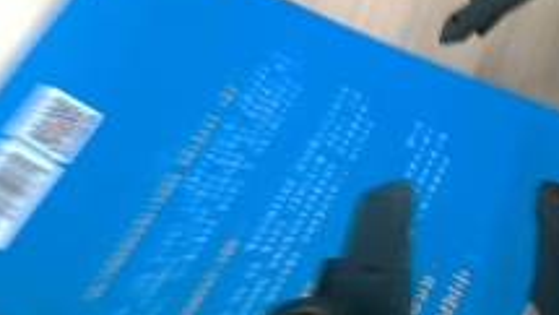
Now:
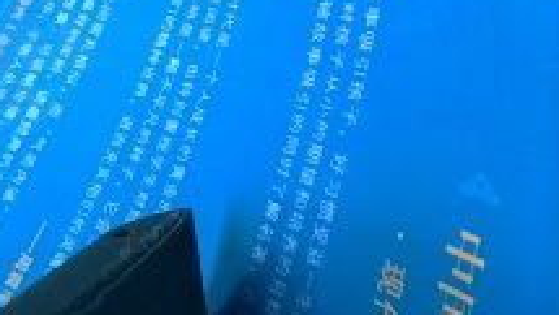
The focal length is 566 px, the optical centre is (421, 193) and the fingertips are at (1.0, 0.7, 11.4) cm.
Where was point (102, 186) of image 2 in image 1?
[278, 212]
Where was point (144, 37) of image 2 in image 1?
[303, 140]
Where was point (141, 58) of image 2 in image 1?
[301, 151]
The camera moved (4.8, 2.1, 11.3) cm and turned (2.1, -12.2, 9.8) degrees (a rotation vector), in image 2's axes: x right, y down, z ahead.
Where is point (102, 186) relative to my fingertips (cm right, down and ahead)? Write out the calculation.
Same point in image 1: (278, 212)
Lens distortion: small
Without the rotation = (278, 212) rotated by (-2.1, 12.2, -9.8) degrees = (408, 245)
Parallax in x = 408 - 102 = 306 px
Pixels from centre = 408 - 421 = -13 px
Depth = (focal length · move right - pixels from centre · move ahead) / parallax = (566 · 4.8 - (-13) · 11.3) / 306 = (2716.8 - (-146.9)) / 306 = 2863.7 / 306 = 9.4 cm
Right of the camera = (x - centre x) · depth / focal length = (102 - 421) · 9.4 / 566 = -5.3 cm
Down from the camera = (y - centre y) · depth / focal length = (186 - 193) · 9.4 / 566 = -0.1 cm
From the fingertips = (right, down, depth) - fingertips = (-5.3, -0.1, 9.4) - (1.0, 0.7, 11.4) = (-6.3, -0.8, -2.0) cm
If I closed now, would that point be between the fingertips? no
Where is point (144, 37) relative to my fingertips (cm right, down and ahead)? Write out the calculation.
Same point in image 1: (303, 140)
Lens distortion: small
Without the rotation = (303, 140) rotated by (-2.1, 12.2, -9.8) degrees = (419, 172)
Parallax in x = 419 - 144 = 275 px
Pixels from centre = 419 - 421 = -2 px
Depth = (focal length · move right - pixels from centre · move ahead) / parallax = (566 · 4.8 - (-2) · 11.3) / 275 = (2716.8 - (-22.6)) / 275 = 2739.4 / 275 = 10.0 cm
Right of the camera = (x - centre x) · depth / focal length = (144 - 421) · 10.0 / 566 = -4.9 cm
Down from the camera = (y - centre y) · depth / focal length = (37 - 193) · 10.0 / 566 = -2.8 cm
From the fingertips = (right, down, depth) - fingertips = (-4.9, -2.8, 10.0) - (1.0, 0.7, 11.4) = (-5.9, -3.5, -1.4) cm
If I closed now, would that point be between the fingertips? no
